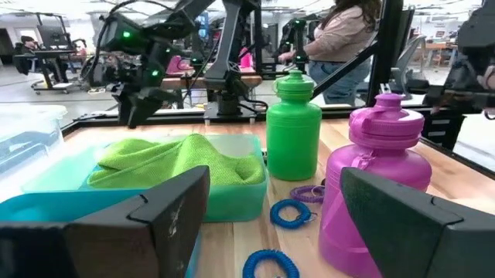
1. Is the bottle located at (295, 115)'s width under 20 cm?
yes
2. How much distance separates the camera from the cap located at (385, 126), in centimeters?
about 19.8 cm
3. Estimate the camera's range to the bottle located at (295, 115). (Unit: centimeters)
about 38.0 cm
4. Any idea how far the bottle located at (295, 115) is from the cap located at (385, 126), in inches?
about 7.4 in
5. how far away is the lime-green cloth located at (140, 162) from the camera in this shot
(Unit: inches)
about 15.3 in
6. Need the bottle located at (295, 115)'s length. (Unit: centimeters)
about 18.1 cm
